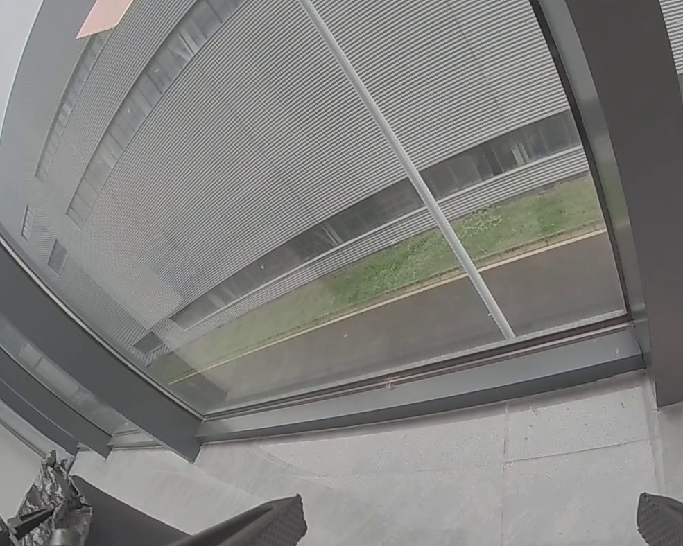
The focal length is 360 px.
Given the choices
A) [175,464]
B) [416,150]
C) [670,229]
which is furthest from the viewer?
[175,464]

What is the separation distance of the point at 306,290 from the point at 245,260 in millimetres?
127

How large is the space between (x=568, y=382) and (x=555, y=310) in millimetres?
130

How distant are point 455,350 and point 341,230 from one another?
31.8cm

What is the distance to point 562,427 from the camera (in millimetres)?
466

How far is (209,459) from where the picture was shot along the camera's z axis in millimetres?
1170

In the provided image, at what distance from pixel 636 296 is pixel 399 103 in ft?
1.25

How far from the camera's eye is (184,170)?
2.040 ft

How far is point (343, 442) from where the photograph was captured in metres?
0.80

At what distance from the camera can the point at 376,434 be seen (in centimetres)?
74.6

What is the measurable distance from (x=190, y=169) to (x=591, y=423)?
775 millimetres

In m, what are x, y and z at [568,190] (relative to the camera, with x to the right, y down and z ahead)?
(0.287, -0.119, 0.407)

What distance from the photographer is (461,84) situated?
390 millimetres

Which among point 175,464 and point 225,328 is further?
point 175,464

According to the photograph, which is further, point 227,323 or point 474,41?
point 227,323

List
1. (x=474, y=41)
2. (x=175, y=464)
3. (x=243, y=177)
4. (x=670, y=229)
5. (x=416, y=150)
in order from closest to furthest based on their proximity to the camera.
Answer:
(x=670, y=229)
(x=474, y=41)
(x=416, y=150)
(x=243, y=177)
(x=175, y=464)

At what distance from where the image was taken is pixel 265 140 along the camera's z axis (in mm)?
533

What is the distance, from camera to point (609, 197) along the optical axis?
0.32m

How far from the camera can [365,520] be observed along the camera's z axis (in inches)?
23.53

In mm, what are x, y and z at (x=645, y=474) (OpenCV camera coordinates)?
(397, 276, 321)

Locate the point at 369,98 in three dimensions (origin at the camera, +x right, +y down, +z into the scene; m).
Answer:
(0.026, -0.219, 0.442)

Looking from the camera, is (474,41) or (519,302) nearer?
(474,41)

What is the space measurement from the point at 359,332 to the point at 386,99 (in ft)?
1.45
